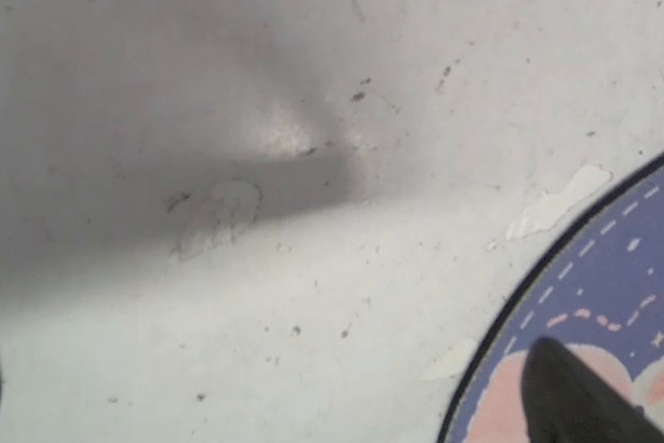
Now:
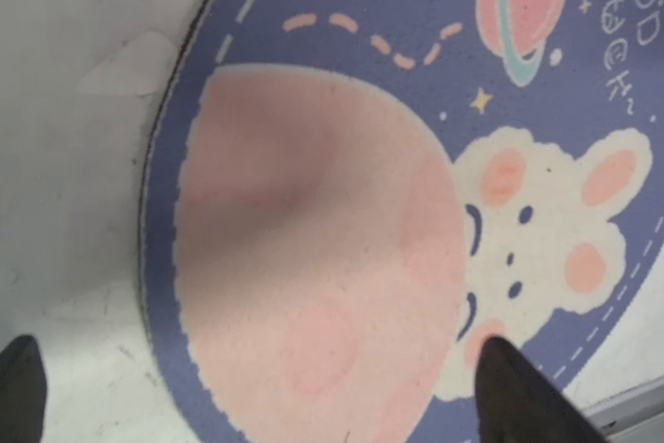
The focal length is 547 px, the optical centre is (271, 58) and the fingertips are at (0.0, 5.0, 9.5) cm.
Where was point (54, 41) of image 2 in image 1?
[414, 356]
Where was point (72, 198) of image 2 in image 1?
out of view
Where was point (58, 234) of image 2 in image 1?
out of view
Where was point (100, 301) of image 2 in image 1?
out of view
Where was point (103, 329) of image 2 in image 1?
out of view
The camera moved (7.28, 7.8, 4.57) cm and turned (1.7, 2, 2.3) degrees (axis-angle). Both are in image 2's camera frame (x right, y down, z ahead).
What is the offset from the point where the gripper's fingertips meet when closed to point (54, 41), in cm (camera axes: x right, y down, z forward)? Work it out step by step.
Match in image 1: (414, 356)
Lens distortion: small
Without the rotation = (414, 356) rotated by (-1.7, -2, -2.3) degrees = (408, 369)
Parallax in x = 408 - 54 = 354 px
Pixels from centre = 408 - 271 = 137 px
Depth = (focal length × move right - pixels from centre × move ahead) / parallax = (547 × 7.28 - 137 × 4.57) / 354 = (3982.16 - 626.09) / 354 = 3356.07 / 354 = 9.5 cm
Right of the camera = (x - centre x) × depth / focal length = (54 - 271) × 9.5 / 547 = -3.8 cm
Down from the camera = (y - centre y) × depth / focal length = (41 - 58) × 9.5 / 547 = -0.3 cm
From the fingertips = (right, down, depth) - fingertips = (-3.8, -0.3, 9.5) - (0.0, 5.0, 9.5) = (-3.8, -5.3, 0.0) cm
Would the fingertips close on that exact spot? no
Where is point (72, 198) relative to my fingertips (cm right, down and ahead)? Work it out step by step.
Match in image 1: out of view, so can't triangulate
Depth by eye ≈ 10.4 cm
Right of the camera ≈ -3.8 cm
Down from the camera ≈ 2.5 cm
From the fingertips = (right, down, depth) - fingertips = (-3.8, 2.5, 10.4) - (0.0, 5.0, 9.5) = (-3.8, -2.5, 0.9) cm
Would the fingertips close on that exact spot? no
